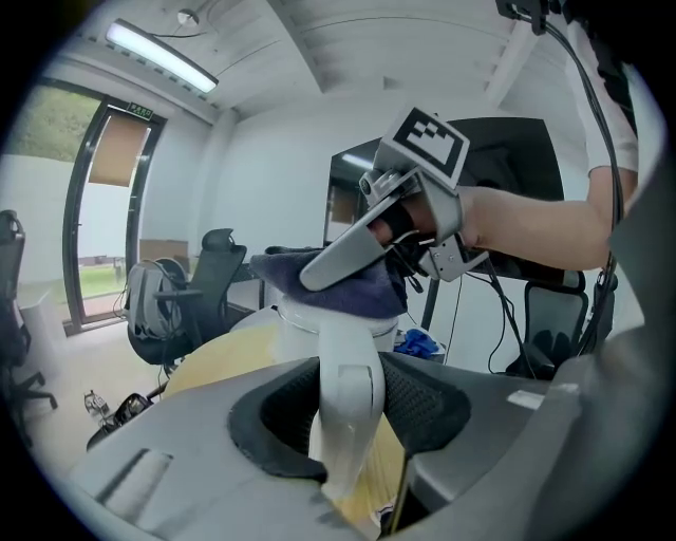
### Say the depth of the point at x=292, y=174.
Approx. 129.2 cm.

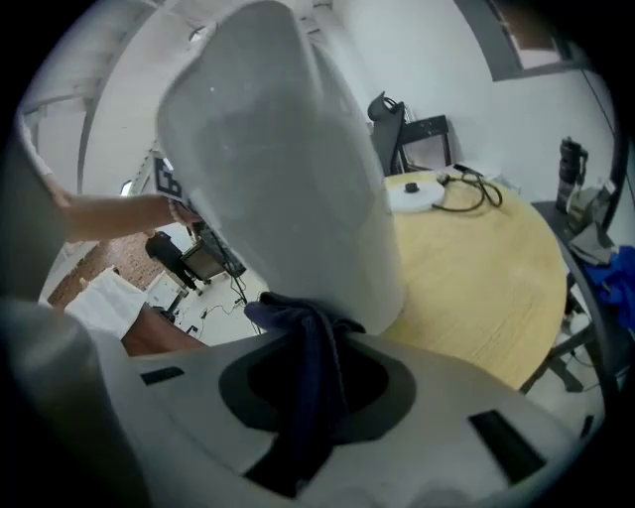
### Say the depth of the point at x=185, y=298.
Approx. 267.2 cm.

